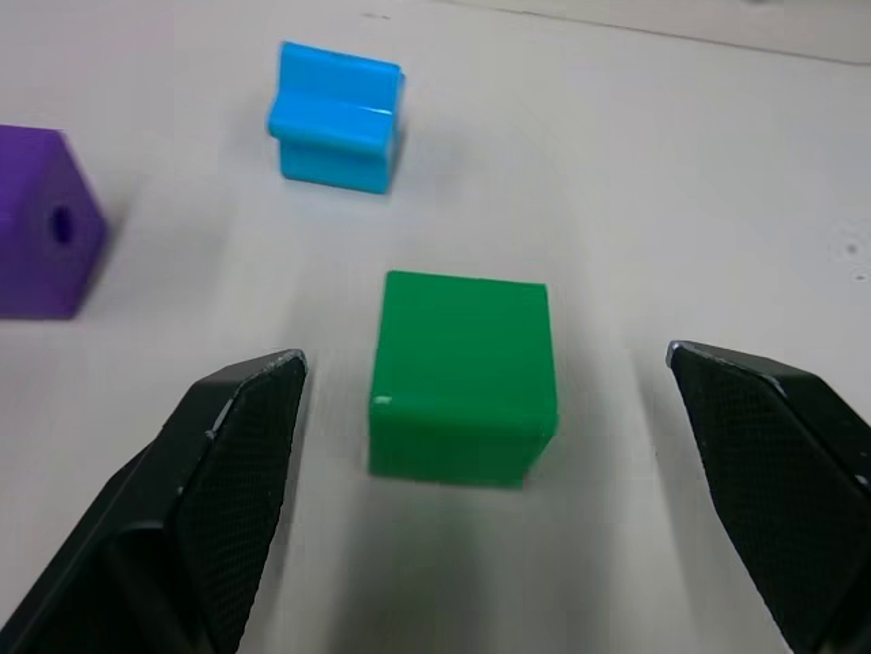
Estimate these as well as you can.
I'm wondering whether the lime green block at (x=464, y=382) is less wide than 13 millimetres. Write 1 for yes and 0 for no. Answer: 0
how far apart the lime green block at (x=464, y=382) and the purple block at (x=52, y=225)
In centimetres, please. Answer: 8.6 centimetres
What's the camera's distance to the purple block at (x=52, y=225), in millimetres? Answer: 102 millimetres
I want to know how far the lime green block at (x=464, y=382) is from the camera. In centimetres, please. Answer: 8.0 centimetres
